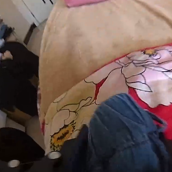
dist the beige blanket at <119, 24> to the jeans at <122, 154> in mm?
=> 256
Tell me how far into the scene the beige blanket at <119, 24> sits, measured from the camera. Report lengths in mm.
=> 264
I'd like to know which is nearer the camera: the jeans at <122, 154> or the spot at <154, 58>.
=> jeans at <122, 154>
